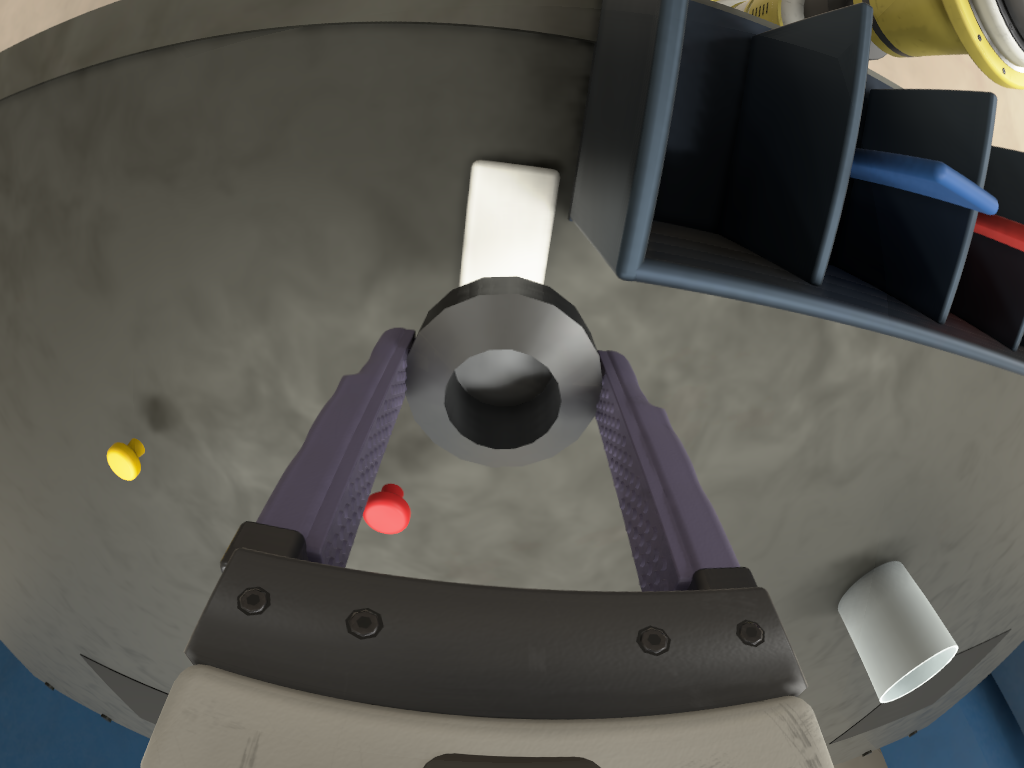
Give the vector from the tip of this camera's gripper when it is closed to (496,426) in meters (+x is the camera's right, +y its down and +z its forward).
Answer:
(-0.003, 0.023, -0.002)

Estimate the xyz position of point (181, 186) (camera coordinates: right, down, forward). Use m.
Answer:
(-0.196, -0.117, 0.222)

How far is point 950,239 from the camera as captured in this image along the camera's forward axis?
5.78 inches

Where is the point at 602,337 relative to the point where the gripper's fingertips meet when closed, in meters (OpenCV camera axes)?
(0.055, -0.019, 0.104)

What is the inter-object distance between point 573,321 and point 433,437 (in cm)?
6.1

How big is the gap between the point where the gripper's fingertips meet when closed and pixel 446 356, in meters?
0.032

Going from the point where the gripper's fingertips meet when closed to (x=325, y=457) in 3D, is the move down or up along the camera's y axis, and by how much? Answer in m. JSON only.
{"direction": "down", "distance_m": 0.023}

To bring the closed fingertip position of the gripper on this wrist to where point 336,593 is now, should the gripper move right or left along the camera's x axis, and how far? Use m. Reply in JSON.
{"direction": "left", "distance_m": 0.020}

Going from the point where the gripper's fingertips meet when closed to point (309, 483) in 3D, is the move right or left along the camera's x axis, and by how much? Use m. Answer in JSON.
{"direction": "left", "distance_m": 0.037}

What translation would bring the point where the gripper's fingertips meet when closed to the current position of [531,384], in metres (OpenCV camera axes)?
(0.010, 0.008, 0.005)

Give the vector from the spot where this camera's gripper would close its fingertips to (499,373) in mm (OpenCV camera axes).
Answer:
(-2, 4, 2)

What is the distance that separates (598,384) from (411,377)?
59 millimetres

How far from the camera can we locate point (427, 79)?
0.671 feet

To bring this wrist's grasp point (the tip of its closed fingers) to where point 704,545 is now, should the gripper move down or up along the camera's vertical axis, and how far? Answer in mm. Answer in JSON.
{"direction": "down", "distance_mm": 39}

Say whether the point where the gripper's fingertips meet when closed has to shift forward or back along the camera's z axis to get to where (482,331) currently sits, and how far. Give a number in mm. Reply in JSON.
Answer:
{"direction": "back", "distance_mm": 31}

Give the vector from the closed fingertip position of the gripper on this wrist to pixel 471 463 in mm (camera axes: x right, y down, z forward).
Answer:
(-24, 60, 146)

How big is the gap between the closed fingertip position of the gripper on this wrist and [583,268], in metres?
0.109

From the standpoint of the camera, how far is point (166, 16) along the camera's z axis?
0.547ft

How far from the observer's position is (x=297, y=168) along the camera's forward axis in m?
0.223

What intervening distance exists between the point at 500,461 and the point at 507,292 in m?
0.059
